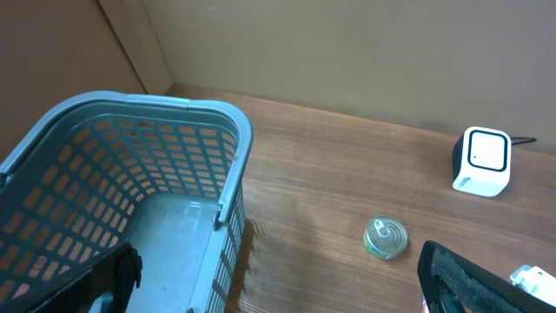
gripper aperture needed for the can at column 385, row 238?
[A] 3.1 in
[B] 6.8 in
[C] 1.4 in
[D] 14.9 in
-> A
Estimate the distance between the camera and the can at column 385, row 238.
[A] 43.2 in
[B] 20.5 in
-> B
